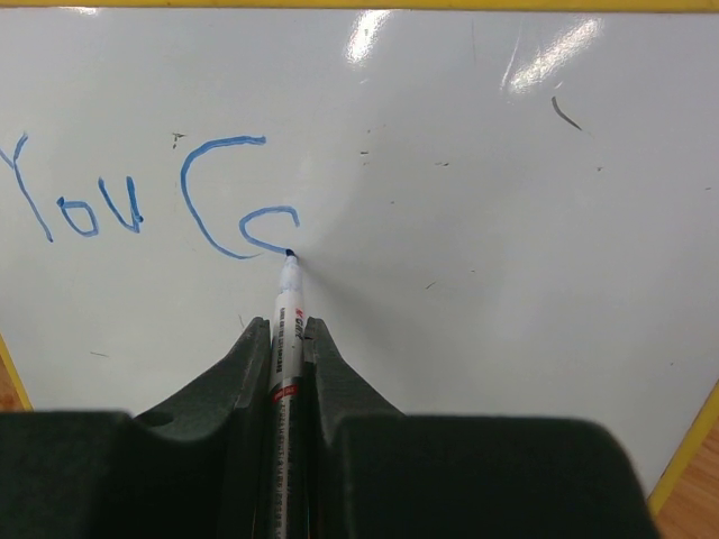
| the point at (x=704, y=485) camera range | 30.5 centimetres |
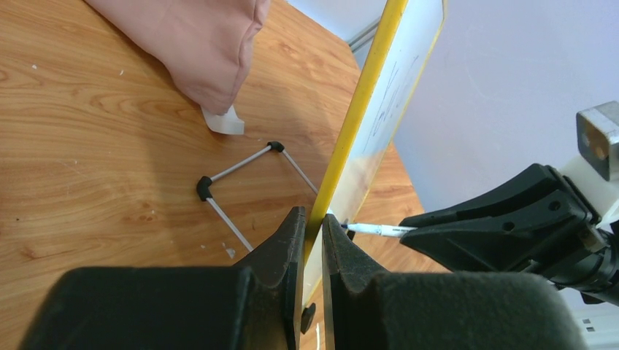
| the point at (x=560, y=81) camera range | 70.1 centimetres |
